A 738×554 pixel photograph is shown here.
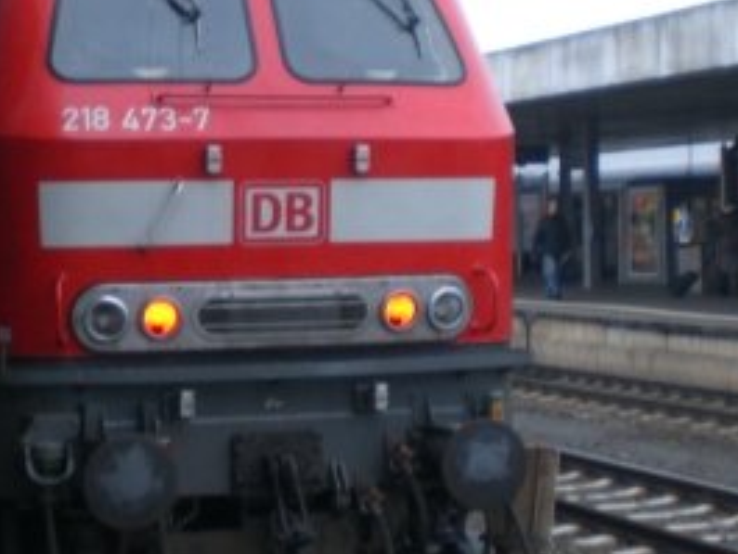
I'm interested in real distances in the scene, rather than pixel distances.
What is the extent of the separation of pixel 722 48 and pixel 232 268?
1852 centimetres

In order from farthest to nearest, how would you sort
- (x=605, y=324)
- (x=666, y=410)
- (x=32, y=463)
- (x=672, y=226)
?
1. (x=672, y=226)
2. (x=605, y=324)
3. (x=666, y=410)
4. (x=32, y=463)

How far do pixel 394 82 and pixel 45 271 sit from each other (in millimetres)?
1716

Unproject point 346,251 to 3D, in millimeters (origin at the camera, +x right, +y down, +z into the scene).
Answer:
(-89, -99, 8373)

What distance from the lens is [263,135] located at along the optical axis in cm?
828

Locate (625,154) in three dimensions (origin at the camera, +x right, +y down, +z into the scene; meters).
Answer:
(5.97, -2.86, 49.78)

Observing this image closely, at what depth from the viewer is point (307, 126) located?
8387mm

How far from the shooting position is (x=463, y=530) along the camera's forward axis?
330 inches

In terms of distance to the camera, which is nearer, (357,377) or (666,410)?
(357,377)

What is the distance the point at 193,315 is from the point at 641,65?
20.3 m

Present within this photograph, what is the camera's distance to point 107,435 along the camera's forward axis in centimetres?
782

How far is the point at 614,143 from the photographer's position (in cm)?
4636

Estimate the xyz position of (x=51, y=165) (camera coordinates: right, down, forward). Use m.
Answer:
(-1.21, -0.42, 7.96)

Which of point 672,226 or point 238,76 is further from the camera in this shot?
point 672,226

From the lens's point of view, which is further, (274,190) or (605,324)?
(605,324)

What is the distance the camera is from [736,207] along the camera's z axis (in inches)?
1271

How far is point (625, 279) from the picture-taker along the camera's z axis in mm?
40966

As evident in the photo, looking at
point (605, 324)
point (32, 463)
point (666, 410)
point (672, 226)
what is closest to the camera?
point (32, 463)

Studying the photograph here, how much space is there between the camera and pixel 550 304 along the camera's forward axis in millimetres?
30193

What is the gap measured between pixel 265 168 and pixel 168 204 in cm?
43

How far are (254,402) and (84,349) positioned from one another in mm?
685

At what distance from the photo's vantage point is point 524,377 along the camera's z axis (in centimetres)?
2492

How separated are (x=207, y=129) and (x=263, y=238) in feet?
1.56
